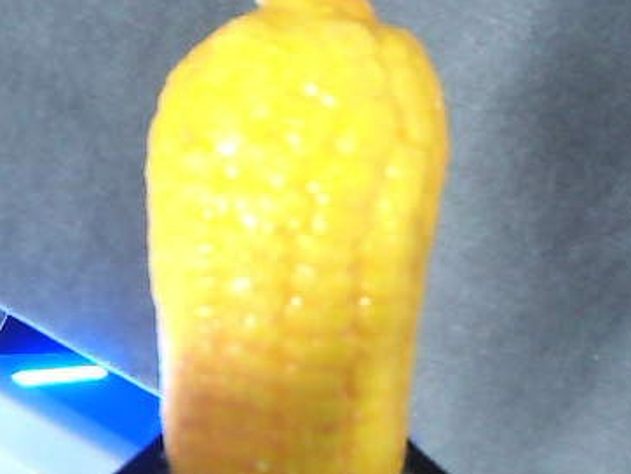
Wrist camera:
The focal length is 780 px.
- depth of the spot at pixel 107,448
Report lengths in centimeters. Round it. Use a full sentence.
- The spot at pixel 107,448 lies at roughly 28 cm from the camera.
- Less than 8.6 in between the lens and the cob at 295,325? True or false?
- true
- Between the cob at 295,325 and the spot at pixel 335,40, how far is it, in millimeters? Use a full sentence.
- The direct distance between the spot at pixel 335,40 and the cob at 295,325 works out to 35 mm.
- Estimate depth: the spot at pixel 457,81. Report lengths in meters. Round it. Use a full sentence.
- Along the camera's viewing axis, the spot at pixel 457,81 is 0.27 m out.
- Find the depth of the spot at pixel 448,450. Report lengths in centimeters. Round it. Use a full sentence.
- Looking through the camera, the spot at pixel 448,450 is about 27 cm away.
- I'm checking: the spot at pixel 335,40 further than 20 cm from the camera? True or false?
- false
